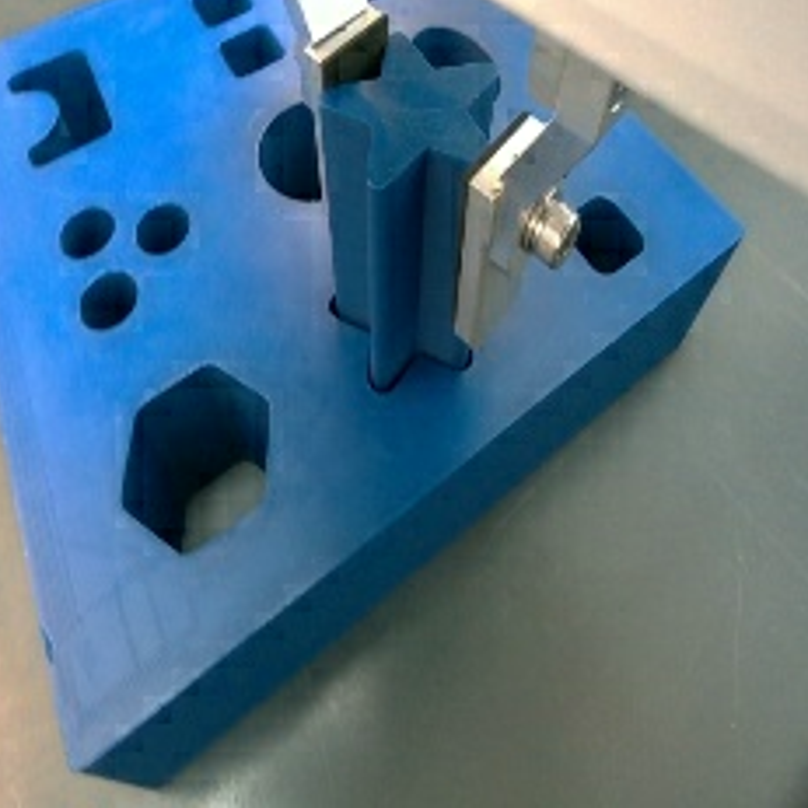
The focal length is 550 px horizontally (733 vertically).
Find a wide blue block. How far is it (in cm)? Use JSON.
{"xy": [155, 316], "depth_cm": 17.3}
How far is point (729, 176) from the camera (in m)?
0.268
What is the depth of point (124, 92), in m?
0.219
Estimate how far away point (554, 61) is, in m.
0.096
